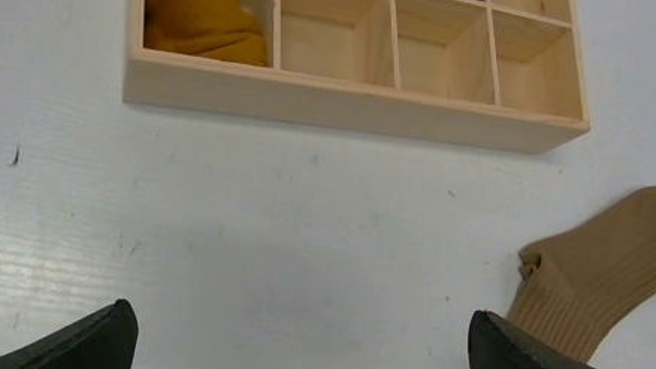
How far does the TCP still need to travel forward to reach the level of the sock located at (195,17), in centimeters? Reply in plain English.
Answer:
In the gripper's forward direction, the gap from the tips to the sock located at (195,17) measures 21.7 centimeters.
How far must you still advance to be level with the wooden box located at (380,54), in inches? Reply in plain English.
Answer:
In the pointing direction, the distance still to close between the jaws and the wooden box located at (380,54) is 10.1 inches.
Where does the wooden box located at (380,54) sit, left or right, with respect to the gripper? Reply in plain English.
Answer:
To center on the wooden box located at (380,54), the arm must translate right.
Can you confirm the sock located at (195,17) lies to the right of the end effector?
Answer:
no
